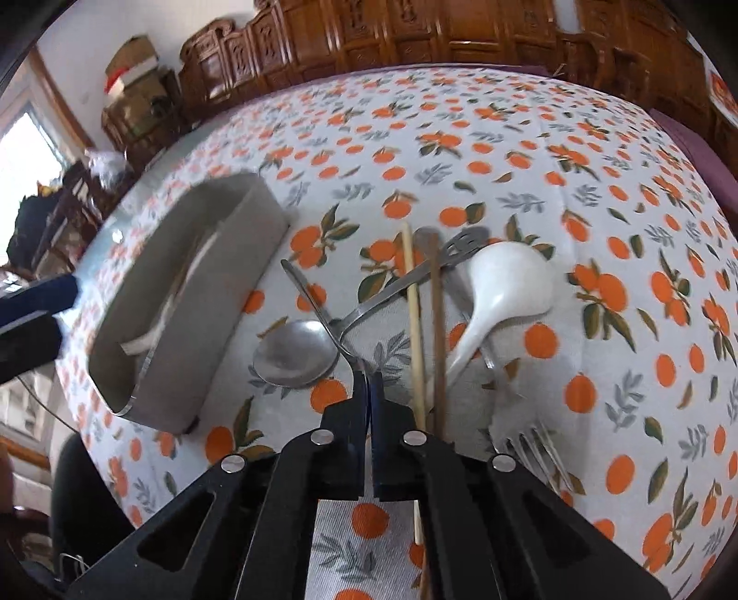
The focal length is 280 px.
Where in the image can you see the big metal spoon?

(x=295, y=353)

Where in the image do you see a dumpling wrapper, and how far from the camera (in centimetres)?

Not visible

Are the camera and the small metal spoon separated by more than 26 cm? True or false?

False

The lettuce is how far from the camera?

Can't see any lettuce

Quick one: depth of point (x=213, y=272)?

16.4 cm

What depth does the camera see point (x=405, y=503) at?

11.2 cm

